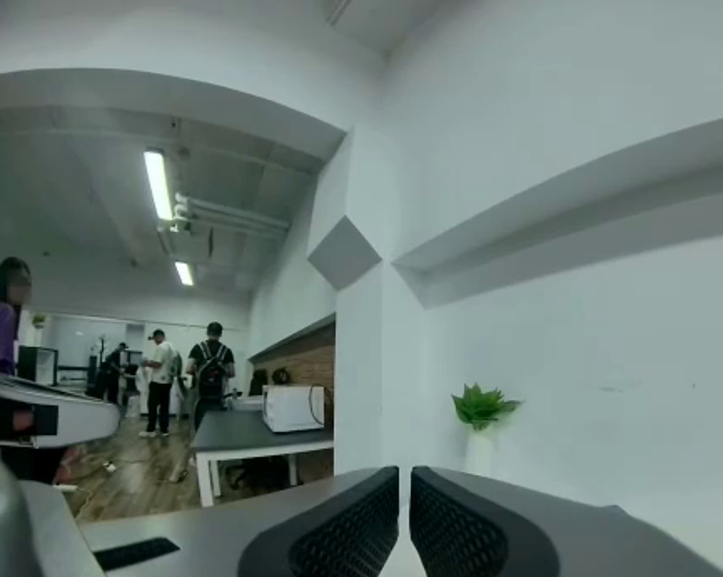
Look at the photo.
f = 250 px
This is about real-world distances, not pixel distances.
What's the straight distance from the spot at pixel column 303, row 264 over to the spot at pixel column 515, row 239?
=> 1.71 metres
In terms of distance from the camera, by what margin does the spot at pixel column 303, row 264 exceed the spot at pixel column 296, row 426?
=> 0.87 metres
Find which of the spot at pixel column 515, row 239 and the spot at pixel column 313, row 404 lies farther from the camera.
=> The spot at pixel column 313, row 404
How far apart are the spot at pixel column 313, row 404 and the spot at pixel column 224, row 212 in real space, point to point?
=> 2.23 metres
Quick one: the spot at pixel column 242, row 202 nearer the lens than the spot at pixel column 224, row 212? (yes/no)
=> No
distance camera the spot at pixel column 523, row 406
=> 0.48 metres
